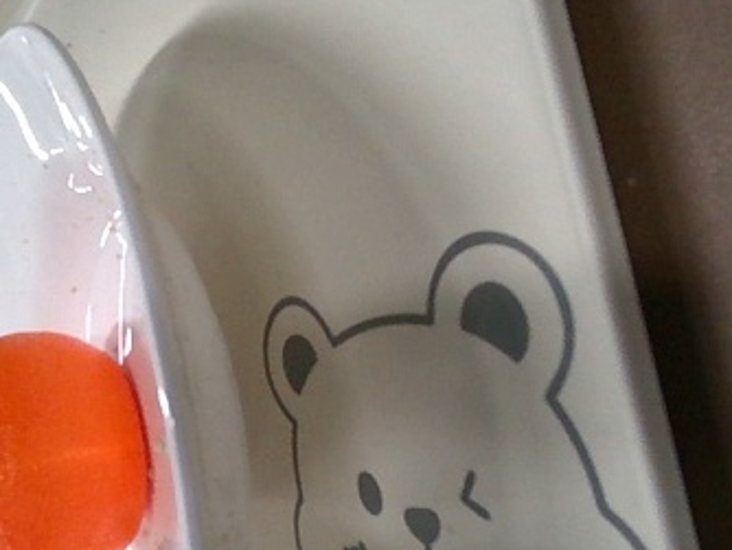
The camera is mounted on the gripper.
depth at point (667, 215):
6 inches.
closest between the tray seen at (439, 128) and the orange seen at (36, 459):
The tray.
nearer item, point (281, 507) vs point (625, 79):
Point (625, 79).
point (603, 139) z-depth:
6 inches.
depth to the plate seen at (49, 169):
9 inches.
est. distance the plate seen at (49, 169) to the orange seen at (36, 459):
3 inches.
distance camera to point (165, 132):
10 inches.
